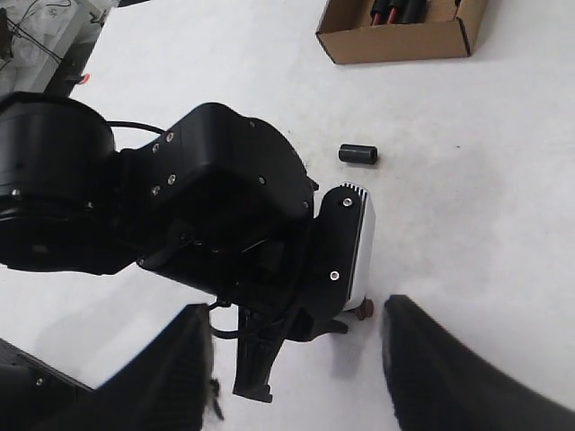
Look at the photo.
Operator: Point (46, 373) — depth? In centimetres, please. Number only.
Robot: 50.4
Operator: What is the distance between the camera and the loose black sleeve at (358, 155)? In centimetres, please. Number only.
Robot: 41.8
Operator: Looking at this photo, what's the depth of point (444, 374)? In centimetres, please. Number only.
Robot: 7.5
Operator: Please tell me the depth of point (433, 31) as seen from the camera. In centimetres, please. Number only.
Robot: 40.5
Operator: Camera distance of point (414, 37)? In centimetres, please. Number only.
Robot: 42.0
